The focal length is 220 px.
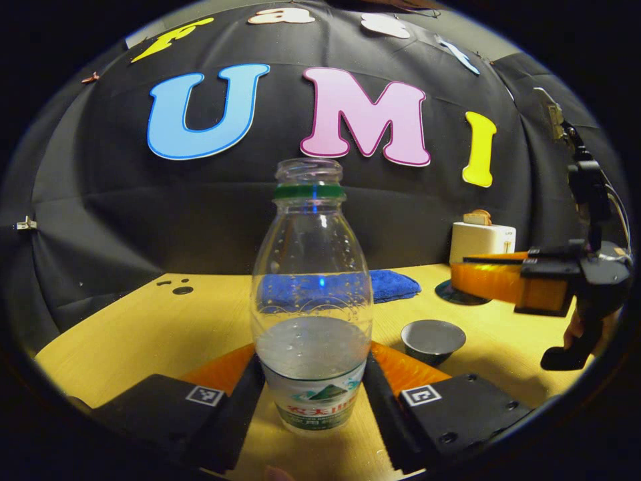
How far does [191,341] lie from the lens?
24.9 cm

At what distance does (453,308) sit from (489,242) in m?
0.270

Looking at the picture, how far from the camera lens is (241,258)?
1.716 feet

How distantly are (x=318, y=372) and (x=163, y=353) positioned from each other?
0.899 ft

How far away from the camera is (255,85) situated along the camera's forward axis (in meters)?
0.368

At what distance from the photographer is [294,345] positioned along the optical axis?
87mm

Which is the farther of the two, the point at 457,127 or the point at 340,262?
the point at 457,127

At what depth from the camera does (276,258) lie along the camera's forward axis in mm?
91

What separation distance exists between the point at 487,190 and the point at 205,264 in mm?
931

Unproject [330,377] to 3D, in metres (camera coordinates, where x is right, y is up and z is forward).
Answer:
(0.006, -0.076, 0.086)

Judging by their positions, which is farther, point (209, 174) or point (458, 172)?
point (458, 172)

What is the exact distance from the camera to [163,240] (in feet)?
1.546

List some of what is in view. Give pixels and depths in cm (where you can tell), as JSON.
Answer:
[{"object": "wooden table", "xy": [181, 327], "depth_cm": 28.0}, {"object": "label", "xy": [314, 399], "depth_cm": 8.7}, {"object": "water bottle", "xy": [312, 314]}]

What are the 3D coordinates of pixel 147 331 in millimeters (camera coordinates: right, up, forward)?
(-289, -173, 243)

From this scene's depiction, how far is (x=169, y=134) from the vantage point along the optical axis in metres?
0.362

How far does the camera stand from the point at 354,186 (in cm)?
50.8

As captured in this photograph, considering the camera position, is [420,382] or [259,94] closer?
[420,382]

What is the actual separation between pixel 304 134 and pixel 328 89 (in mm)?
161
